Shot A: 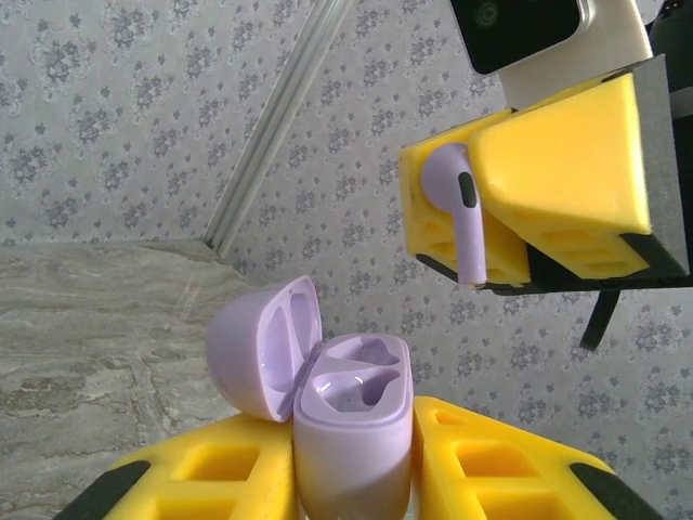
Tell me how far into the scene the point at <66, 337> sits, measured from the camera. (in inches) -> About 17.3 inches.
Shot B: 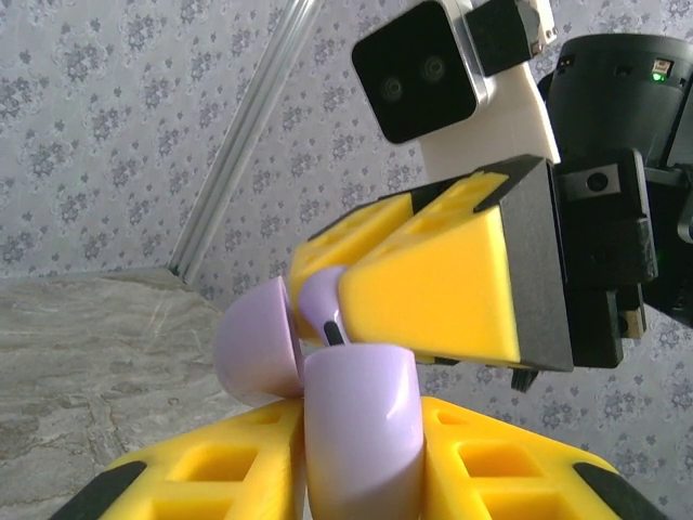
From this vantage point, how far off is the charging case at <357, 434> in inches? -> About 2.5 inches.
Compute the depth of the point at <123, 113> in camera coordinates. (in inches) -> About 23.5 inches.
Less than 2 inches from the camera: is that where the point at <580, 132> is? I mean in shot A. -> No.
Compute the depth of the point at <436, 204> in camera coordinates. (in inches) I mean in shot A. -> About 3.8 inches.
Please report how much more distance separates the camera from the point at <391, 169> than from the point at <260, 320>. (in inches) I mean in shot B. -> About 25.2 inches.
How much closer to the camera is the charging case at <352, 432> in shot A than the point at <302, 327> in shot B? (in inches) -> 1.4 inches.
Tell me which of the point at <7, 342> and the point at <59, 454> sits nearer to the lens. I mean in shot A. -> The point at <59, 454>.
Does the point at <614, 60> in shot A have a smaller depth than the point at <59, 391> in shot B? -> Yes.
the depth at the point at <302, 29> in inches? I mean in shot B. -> About 29.9 inches.
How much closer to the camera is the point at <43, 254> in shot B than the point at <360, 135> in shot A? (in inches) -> 5.8 inches.
